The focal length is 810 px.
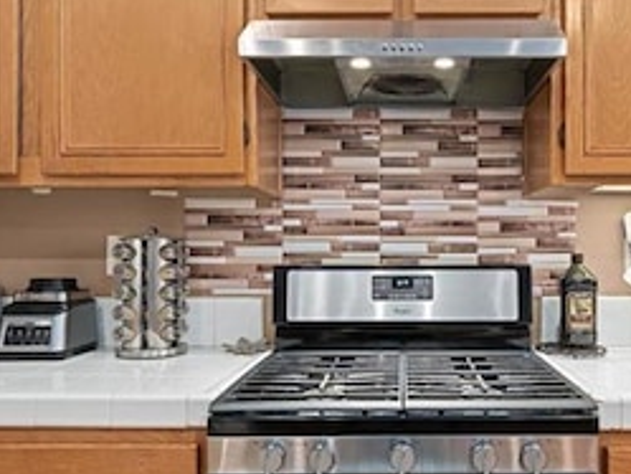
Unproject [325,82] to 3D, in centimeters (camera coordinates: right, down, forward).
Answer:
(4, -42, 227)

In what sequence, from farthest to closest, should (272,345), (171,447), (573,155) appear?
(272,345) > (573,155) > (171,447)

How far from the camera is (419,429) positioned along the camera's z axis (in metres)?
1.51

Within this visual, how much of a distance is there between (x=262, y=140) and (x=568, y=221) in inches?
34.8

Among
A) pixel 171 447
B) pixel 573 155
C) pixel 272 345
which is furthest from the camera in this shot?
pixel 272 345

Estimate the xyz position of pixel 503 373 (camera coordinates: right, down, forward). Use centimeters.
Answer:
(42, 31, 178)

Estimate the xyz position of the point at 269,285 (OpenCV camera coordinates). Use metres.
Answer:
(-0.12, 0.14, 2.32)

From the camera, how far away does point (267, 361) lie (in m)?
2.04

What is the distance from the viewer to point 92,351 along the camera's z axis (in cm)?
228

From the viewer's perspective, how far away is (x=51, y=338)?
210cm

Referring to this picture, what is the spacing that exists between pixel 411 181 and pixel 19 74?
3.39 feet

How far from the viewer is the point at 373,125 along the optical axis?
2.31 meters

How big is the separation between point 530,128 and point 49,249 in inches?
55.2

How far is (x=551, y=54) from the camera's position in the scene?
174 centimetres

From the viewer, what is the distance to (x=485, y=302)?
2146 mm

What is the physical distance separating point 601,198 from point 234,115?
1.05 meters

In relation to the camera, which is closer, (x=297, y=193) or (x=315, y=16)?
(x=315, y=16)

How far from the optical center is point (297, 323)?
2198 millimetres

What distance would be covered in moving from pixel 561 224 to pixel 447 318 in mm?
433

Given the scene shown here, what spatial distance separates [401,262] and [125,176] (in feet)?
2.55

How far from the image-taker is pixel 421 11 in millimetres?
1929

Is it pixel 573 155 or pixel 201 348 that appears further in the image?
pixel 201 348

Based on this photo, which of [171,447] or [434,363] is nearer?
[171,447]
